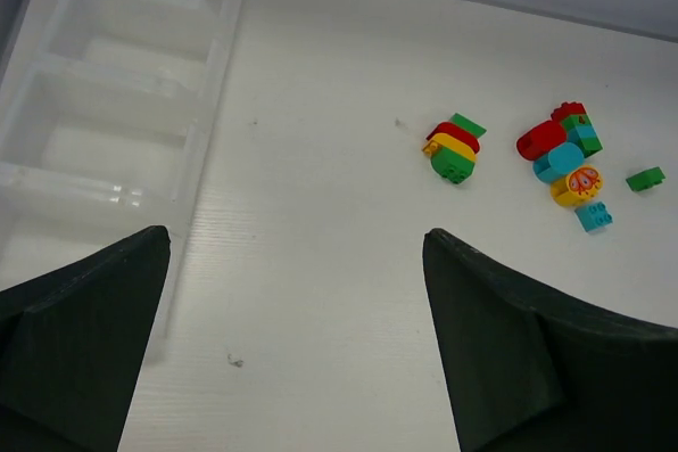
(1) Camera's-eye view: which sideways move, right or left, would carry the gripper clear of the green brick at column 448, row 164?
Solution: Left.
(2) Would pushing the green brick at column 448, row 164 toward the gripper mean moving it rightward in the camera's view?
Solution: No.
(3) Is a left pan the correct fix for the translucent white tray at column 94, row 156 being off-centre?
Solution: Yes.
